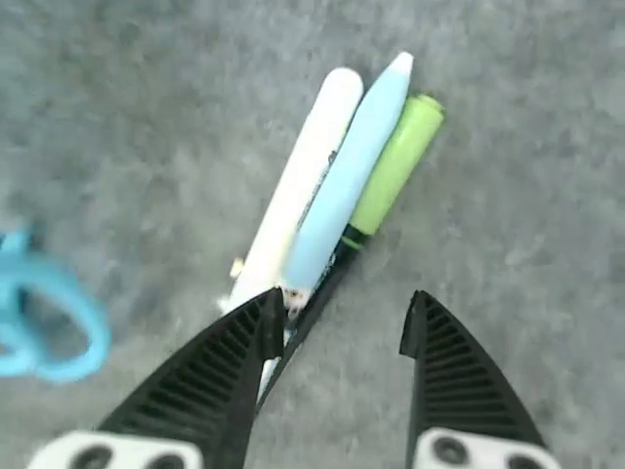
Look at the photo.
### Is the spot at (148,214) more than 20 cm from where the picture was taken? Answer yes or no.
No

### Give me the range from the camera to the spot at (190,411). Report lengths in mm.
It's roughly 85 mm from the lens.

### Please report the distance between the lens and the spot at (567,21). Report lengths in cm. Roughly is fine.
The spot at (567,21) sits about 13 cm away.

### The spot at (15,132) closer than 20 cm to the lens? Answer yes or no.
Yes

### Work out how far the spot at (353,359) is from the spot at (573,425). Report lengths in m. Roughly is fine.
They're about 0.08 m apart.

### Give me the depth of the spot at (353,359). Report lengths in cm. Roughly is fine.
Somewhere near 15 cm.

